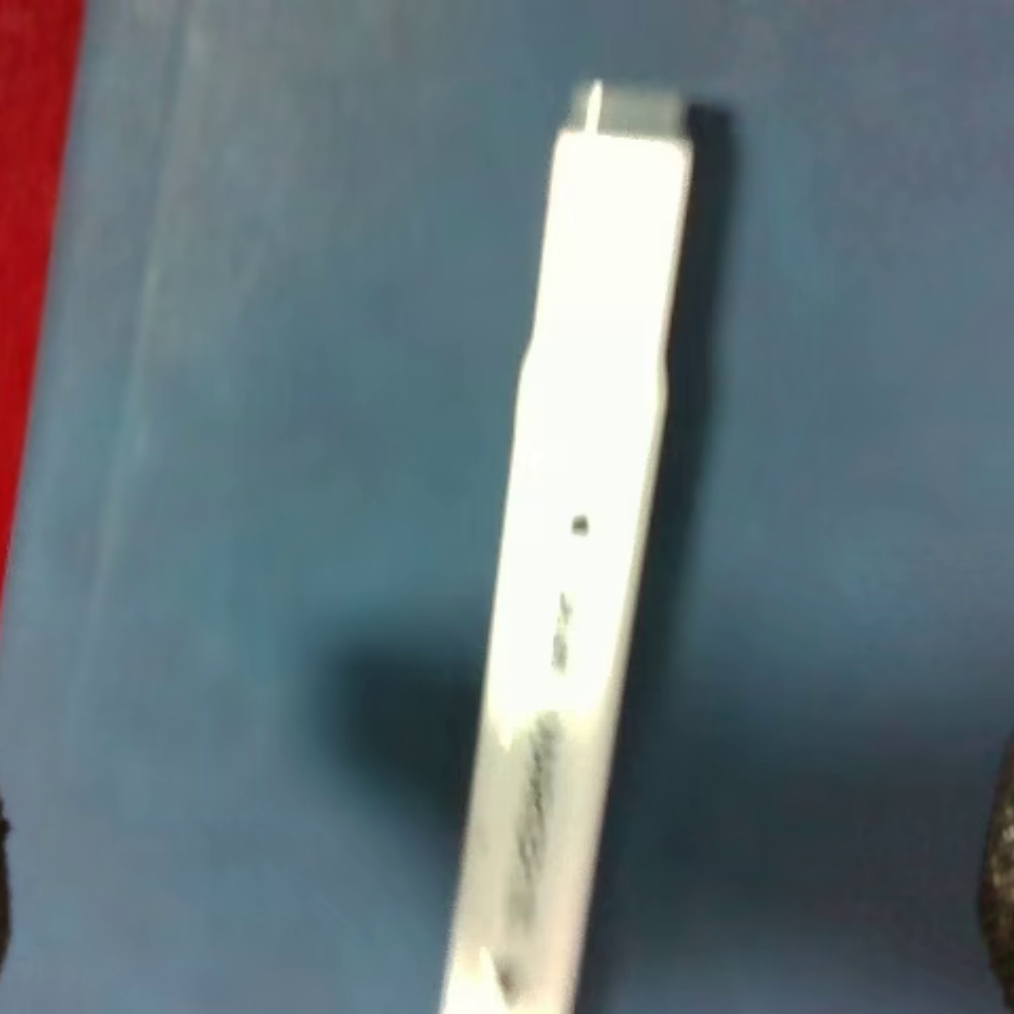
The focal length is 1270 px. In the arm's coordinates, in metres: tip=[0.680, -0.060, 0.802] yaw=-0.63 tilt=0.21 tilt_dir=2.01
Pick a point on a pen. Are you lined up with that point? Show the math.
Pen: at (588, 550)
Spot straight below the gripper: (523, 702)
Gap right in the picture ≈ 0.007 m
Gap up in the picture ≈ 0.020 m
Picture right, in the arm's axes = (cos(yaw), sin(yaw)) = (cos(-0.63), sin(-0.63)) = (0.808, -0.589)
Picture up, in the arm's axes = (-sin(yaw), cos(yaw)) = (0.589, 0.808)
Move = gap right · picture right + gap up · picture up = 0.007 · (0.808, -0.589) + 0.020 · (0.589, 0.808) = (0.017, 0.012) m
New position = tip + move = (0.680, -0.060) + (0.017, 0.012) = (0.697, -0.048) m
Length of the move = √(0.017² + 0.012²) = 0.021 m
Lined up (within 0.02 m)? 0.021 ≥ 0.02, so no
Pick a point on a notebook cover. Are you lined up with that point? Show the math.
Notebook cover: at (275, 423)
Spot straight below the gripper: (523, 702)
Gap right in the picture ≈ -0.033 m
Gap up in the picture ≈ 0.029 m
Picture right, in the arm's axes = (cos(yaw), sin(yaw)) = (cos(-0.63), sin(-0.63)) = (0.808, -0.589)
Picture up, in the arm's axes = (-sin(yaw), cos(yaw)) = (0.589, 0.808)
Move = gap right · picture right + gap up · picture up = -0.033 · (0.808, -0.589) + 0.029 · (0.589, 0.808) = (-0.010, 0.043) m
New position = tip + move = (0.680, -0.060) + (-0.010, 0.043) = (0.670, -0.017) m
Length of the move = √((-0.010)² + 0.043²) = 0.044 m
Lined up (within 0.02 m)? 0.044 ≥ 0.02, so no
